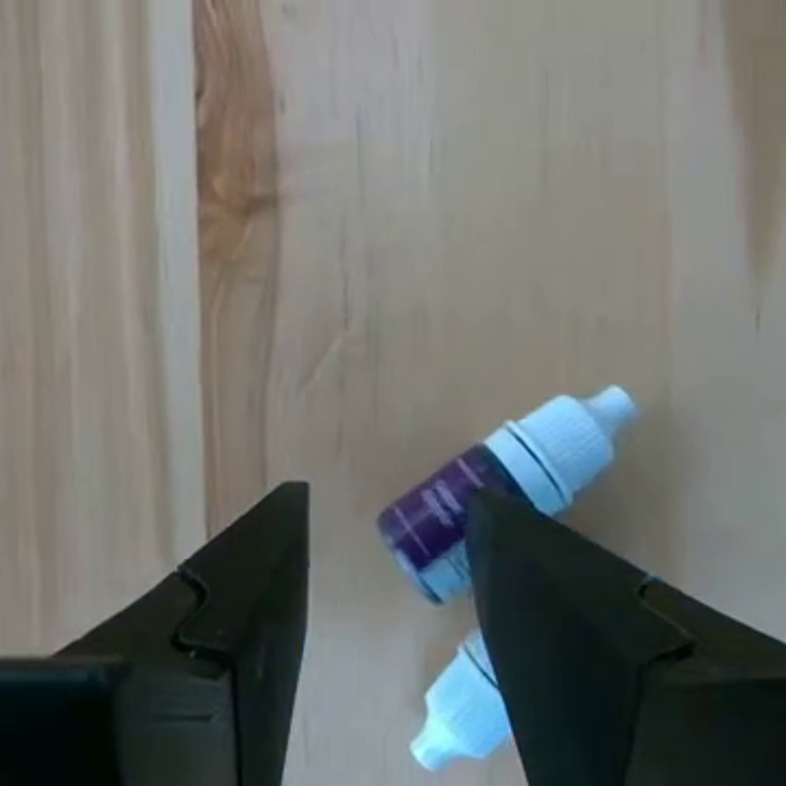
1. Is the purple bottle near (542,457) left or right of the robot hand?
right
